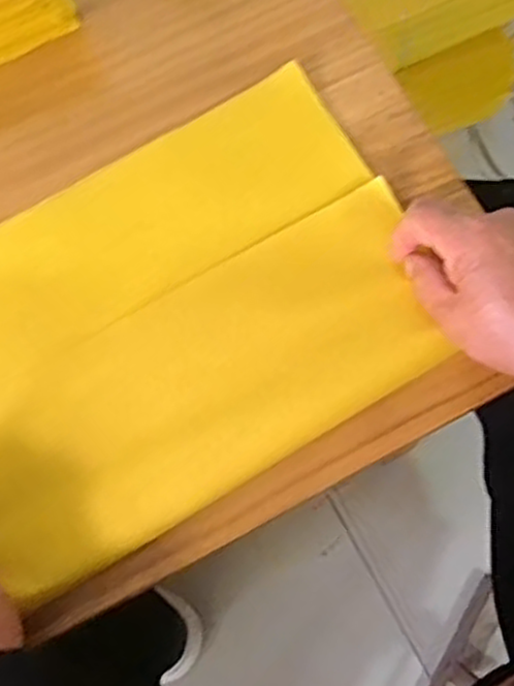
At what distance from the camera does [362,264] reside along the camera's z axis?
427 mm

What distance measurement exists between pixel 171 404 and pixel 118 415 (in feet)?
0.095

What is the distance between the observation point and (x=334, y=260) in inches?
16.94

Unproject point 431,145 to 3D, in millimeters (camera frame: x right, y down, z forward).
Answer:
(105, -119, 452)

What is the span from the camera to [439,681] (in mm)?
774

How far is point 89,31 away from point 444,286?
30.0 centimetres

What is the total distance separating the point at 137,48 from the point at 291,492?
0.303 meters

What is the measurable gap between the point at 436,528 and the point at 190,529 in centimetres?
47.9

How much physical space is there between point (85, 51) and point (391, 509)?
22.14 inches

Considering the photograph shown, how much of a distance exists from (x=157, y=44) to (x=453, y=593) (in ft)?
2.020

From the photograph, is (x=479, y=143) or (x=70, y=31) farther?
(x=479, y=143)

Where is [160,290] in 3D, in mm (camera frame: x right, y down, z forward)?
(-54, -30, 440)

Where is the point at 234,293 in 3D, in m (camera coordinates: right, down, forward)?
(-0.012, -0.028, 0.434)

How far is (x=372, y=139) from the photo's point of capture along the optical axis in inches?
18.25

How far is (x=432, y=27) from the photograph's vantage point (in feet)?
2.431

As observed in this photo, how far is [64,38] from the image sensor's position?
20.06 inches

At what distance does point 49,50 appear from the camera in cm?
51.1

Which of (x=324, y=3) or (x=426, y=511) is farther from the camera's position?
(x=426, y=511)

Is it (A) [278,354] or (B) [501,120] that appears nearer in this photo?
(A) [278,354]

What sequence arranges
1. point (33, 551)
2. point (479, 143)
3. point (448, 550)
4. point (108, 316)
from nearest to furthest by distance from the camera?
1. point (33, 551)
2. point (108, 316)
3. point (448, 550)
4. point (479, 143)

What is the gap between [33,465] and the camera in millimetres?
415

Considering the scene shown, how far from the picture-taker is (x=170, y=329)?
434 millimetres

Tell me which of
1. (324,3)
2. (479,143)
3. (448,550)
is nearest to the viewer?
(324,3)
